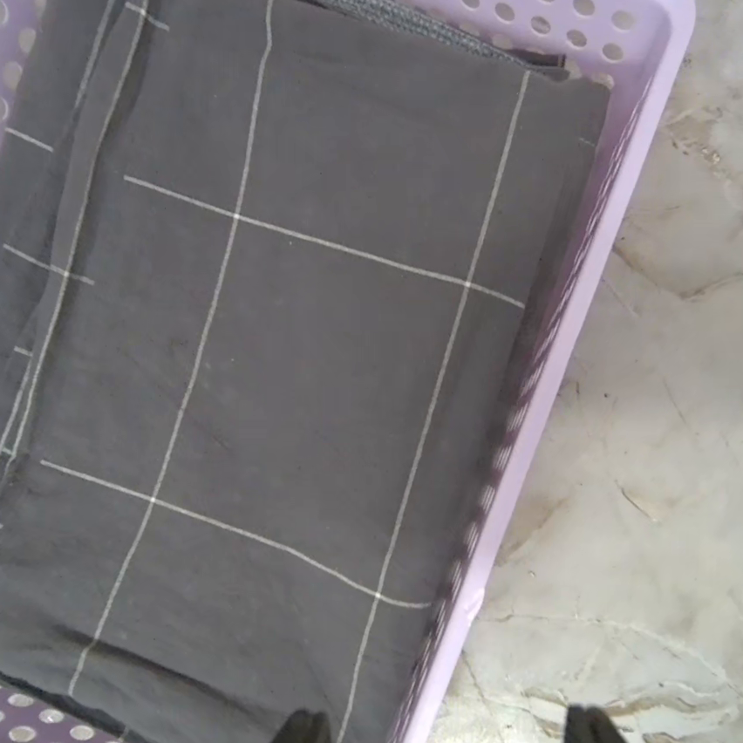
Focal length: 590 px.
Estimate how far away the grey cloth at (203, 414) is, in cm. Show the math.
Actual size ≈ 24.1 cm
Endpoints: (100, 712), (344, 14)
Size in pixels = √((344 - 100)² + (712 - 14)²) = 739 px
Depth = focal length × actual size / size in pixels = 590 × 24.1 / 739 = 19.2 cm
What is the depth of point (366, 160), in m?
0.204
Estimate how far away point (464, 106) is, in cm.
20.4
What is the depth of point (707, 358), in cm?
26.2
